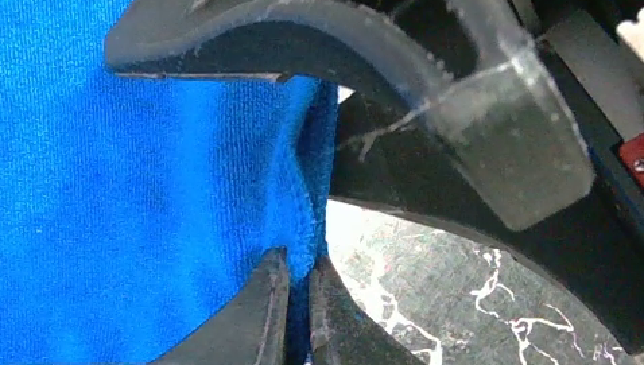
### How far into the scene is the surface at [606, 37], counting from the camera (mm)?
99

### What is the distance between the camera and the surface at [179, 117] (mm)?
188

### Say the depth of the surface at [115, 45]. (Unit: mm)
138

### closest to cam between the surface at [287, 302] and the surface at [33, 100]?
surface at [287, 302]

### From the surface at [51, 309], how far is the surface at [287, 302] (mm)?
107

